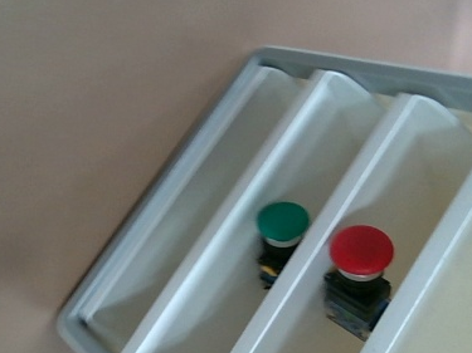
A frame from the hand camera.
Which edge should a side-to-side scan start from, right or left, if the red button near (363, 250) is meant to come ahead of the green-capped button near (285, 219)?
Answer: Right.
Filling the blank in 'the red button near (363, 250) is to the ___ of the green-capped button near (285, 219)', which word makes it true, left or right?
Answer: Right.
